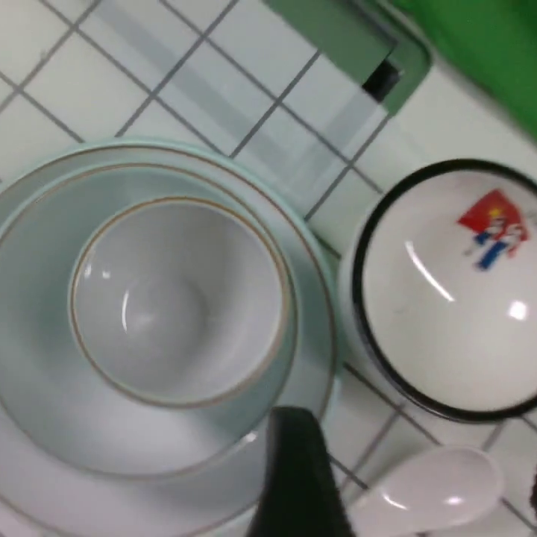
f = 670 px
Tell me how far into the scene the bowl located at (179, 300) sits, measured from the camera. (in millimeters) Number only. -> 302
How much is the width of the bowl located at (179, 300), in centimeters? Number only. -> 7.0
